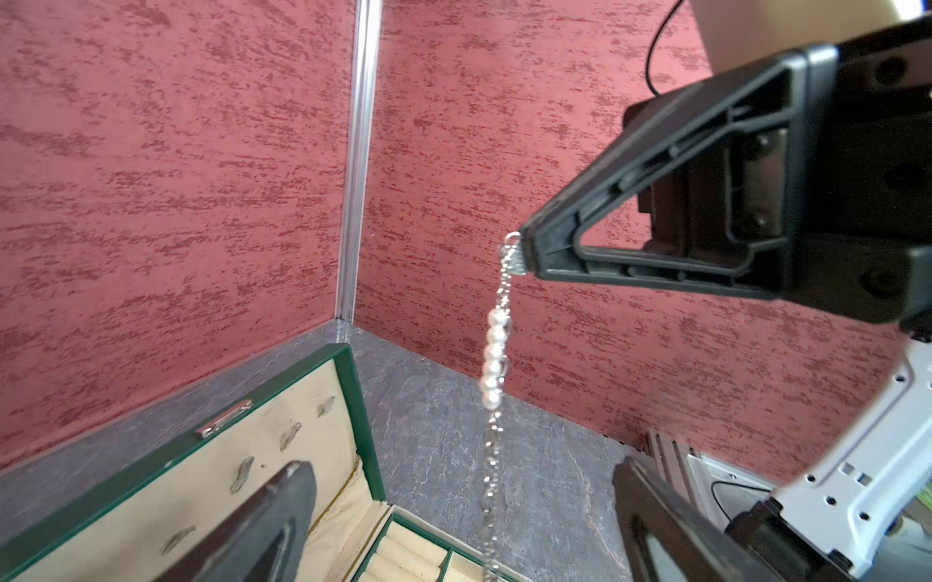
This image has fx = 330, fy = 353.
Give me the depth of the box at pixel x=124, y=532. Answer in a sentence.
The camera is 6.6 inches from the box at pixel x=124, y=532.

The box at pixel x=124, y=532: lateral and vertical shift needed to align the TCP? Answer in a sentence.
The move is 6.9 inches left and 3.7 inches down.

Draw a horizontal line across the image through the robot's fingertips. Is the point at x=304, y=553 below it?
Yes.

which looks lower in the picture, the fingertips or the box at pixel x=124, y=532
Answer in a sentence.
In the picture, the box at pixel x=124, y=532 appears lower than the fingertips.

